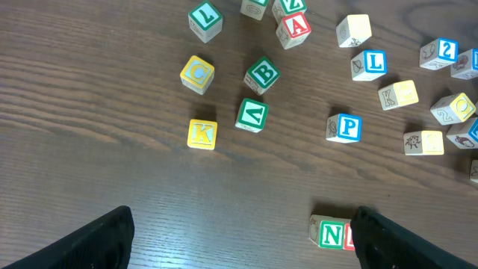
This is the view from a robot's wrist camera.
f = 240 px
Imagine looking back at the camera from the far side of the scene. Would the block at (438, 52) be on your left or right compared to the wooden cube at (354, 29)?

left

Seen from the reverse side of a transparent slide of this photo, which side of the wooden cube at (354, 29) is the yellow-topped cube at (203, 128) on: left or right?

right

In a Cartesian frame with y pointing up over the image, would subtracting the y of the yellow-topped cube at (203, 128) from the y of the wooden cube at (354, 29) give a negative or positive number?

positive

